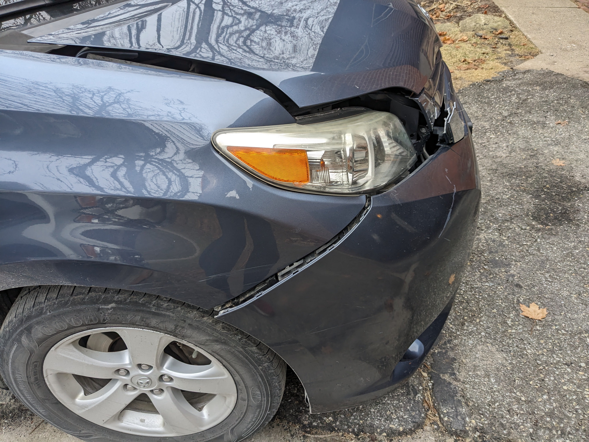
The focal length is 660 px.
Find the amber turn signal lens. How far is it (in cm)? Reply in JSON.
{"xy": [275, 162], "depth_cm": 132.4}
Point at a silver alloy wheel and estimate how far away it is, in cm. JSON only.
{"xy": [126, 389], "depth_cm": 161.9}
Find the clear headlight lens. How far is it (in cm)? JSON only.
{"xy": [323, 152], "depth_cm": 135.2}
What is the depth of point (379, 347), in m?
1.511
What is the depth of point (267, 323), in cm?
141.5
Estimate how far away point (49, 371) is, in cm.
156.6
